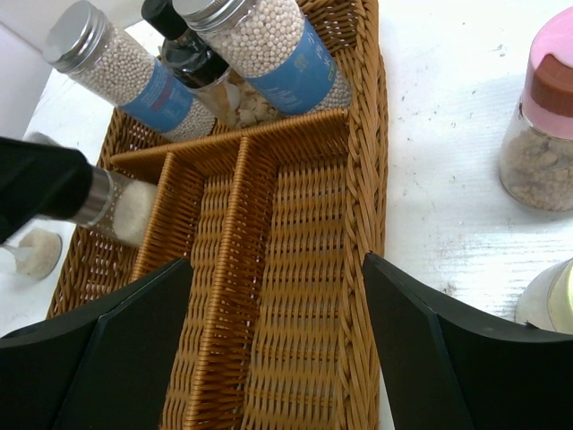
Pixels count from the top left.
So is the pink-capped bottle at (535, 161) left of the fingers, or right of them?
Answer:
right
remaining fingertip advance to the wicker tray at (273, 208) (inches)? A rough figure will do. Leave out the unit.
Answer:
5
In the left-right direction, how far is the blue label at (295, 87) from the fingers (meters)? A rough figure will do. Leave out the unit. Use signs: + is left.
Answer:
-0.01
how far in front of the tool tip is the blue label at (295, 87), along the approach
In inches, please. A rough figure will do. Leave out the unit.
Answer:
6
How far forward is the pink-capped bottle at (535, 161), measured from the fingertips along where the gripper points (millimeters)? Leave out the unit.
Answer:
59
